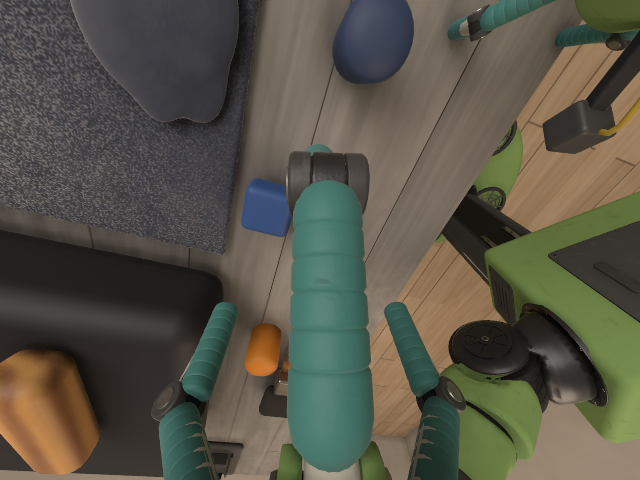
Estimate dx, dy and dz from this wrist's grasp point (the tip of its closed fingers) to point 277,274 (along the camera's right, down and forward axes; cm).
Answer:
(-5.9, 3.5, 22.5)

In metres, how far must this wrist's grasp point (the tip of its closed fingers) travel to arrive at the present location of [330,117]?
0.184

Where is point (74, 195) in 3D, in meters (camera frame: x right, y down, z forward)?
(-0.275, -0.050, 0.270)

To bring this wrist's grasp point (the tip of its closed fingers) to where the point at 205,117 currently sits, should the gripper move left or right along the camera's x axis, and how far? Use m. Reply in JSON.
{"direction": "left", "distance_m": 0.104}

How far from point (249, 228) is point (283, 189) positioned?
5.3 cm

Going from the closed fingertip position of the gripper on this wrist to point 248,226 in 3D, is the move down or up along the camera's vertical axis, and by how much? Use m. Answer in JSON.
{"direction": "up", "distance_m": 0.030}

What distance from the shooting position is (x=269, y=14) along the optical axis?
0.203 metres

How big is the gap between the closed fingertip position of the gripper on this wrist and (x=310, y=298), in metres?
0.092

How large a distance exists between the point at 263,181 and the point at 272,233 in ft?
0.175

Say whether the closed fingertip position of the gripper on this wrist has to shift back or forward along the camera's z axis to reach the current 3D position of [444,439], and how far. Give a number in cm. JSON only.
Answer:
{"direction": "back", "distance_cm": 4.6}

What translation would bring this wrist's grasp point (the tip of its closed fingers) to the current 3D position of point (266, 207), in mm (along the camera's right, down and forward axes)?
(-49, -48, 104)

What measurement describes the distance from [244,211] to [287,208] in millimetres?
43

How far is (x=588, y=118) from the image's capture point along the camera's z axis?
143mm

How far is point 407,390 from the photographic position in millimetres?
2071

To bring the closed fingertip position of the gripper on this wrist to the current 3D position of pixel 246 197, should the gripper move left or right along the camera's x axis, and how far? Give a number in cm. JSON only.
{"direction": "left", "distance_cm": 6.7}

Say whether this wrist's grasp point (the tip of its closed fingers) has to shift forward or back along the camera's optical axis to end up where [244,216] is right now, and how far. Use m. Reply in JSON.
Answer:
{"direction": "forward", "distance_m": 0.110}

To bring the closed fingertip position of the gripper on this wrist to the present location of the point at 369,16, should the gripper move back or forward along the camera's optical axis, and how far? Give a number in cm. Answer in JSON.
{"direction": "forward", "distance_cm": 2.4}

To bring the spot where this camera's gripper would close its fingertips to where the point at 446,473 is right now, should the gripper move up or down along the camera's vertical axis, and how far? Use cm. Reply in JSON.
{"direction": "down", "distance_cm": 5.5}

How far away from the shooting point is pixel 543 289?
31.5 cm

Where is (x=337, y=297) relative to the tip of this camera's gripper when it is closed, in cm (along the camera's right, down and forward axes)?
(0.6, -0.7, -9.2)
